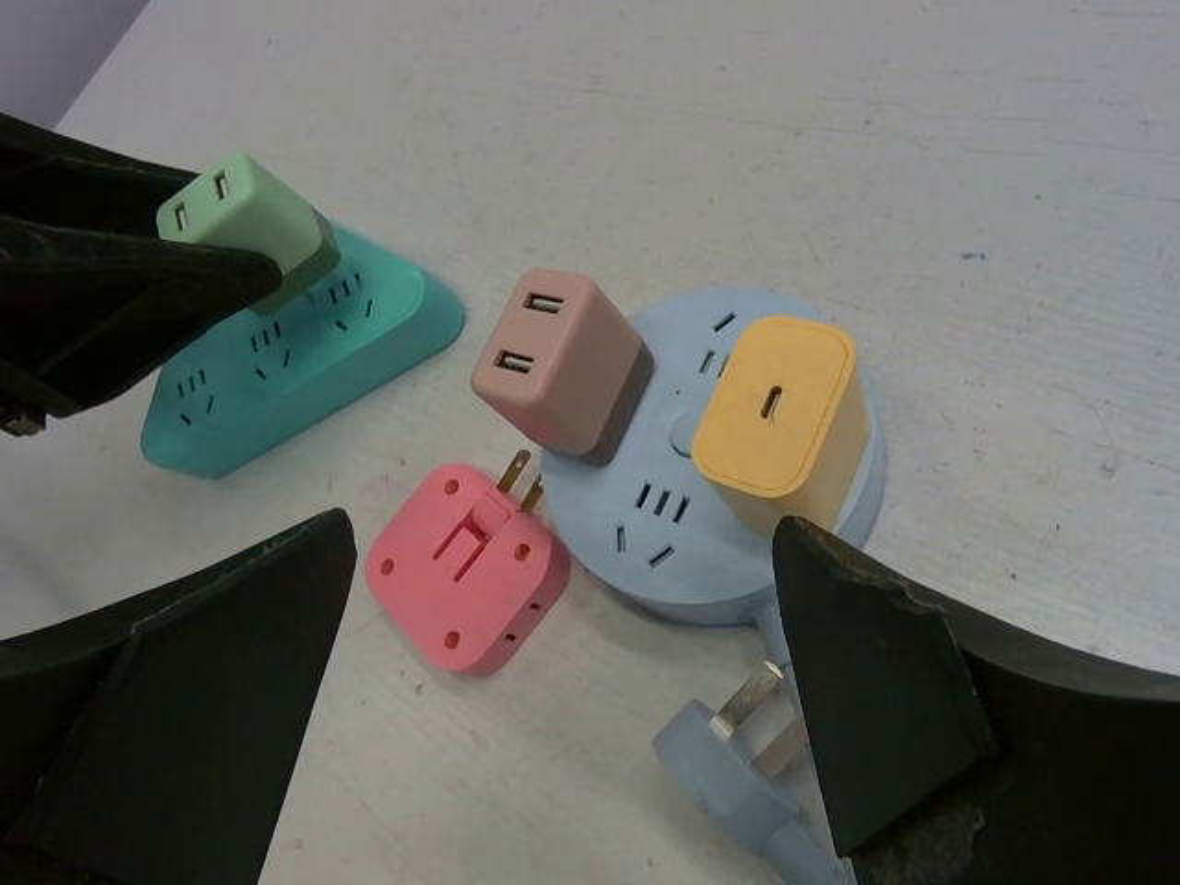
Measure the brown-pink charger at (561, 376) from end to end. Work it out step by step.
Real size ~ 4.5 cm
Edge pixels: (530, 439), (603, 294)
Apparent size = sqrt((603 - 530)**2 + (439 - 294)**2) = 162 px
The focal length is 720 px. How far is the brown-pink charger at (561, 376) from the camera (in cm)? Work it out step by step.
Depth = focal length * real size / apparent size = 720 * 4.5 / 162 = 20.0 cm
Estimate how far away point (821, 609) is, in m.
0.121
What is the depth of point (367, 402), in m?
0.311
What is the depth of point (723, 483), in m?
0.156
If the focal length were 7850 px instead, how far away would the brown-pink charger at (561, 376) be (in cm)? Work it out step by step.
Depth = focal length * real size / apparent size = 7850 * 4.5 / 162 = 218.1 cm
